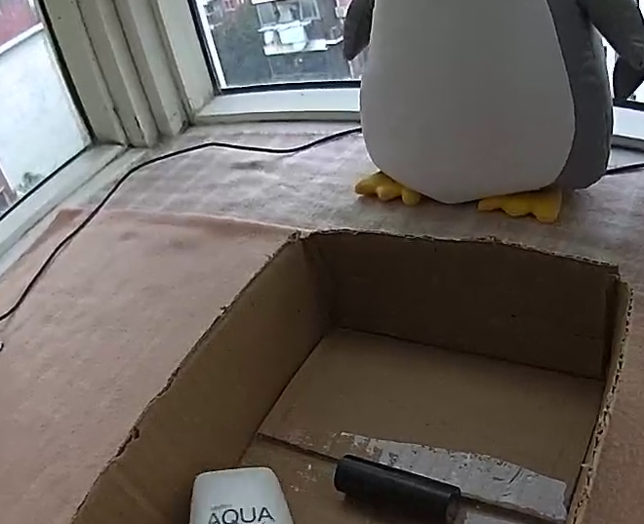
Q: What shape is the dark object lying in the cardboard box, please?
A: A cylinder
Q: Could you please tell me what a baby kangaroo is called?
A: A joey
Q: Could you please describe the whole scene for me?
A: An open cardboard box holding a couple of items sits on a pinkish cloth surface beside some windows. Behind it is a plush toy with a pale belly and a dark cable running across the cloth. Part of a building can be seen outside.
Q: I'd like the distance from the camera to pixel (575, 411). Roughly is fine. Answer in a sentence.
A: The camera sees pixel (575, 411) at a depth of 24 cm.
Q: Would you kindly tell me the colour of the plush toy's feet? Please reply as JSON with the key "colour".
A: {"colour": "yellow"}
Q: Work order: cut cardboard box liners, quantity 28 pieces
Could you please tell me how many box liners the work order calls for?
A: The work order calls for 28 pieces.
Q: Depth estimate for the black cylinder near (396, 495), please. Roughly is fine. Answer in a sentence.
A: The depth of the black cylinder near (396, 495) is 22 cm.
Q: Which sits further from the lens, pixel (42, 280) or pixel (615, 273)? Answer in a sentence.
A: Of pixel (615, 273) and pixel (42, 280), the more distant from the viewpoint is pixel (42, 280).
